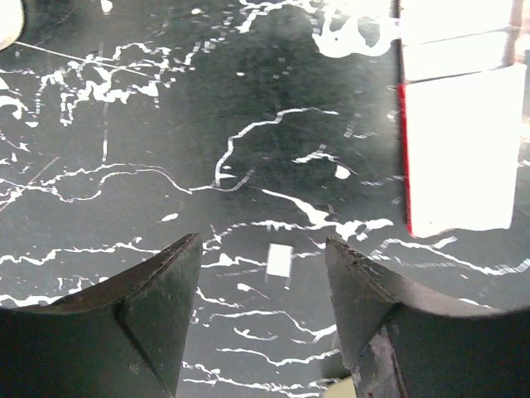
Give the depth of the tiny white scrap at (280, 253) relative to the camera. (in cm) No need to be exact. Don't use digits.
eighteen centimetres
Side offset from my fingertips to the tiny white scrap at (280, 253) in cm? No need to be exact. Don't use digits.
one centimetre right
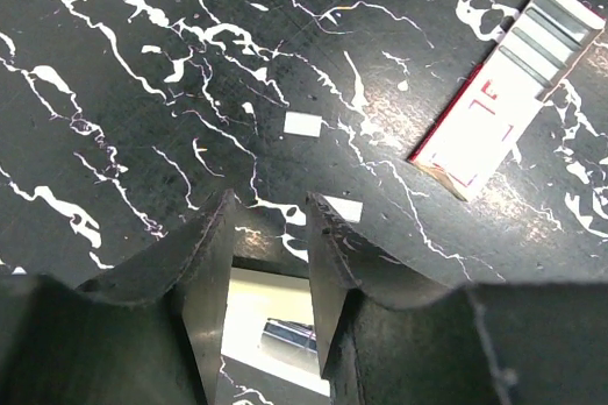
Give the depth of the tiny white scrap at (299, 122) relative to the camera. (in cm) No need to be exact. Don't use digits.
twenty-seven centimetres
